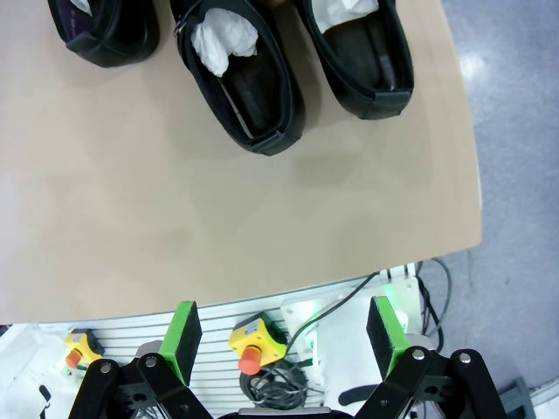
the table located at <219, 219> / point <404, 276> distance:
331 mm
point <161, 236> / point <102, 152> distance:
127 mm
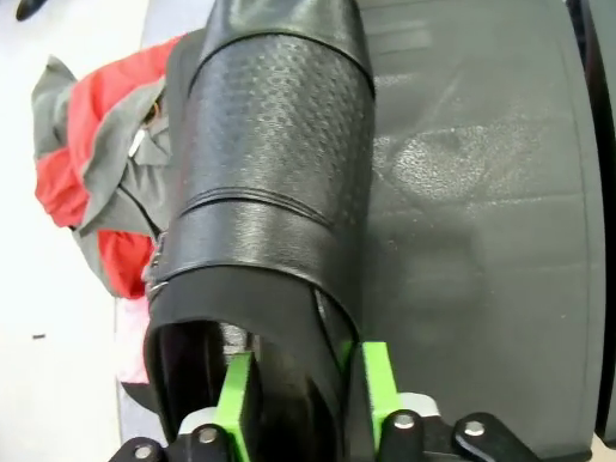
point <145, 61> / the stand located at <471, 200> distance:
467 mm
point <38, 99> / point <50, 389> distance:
1303 mm
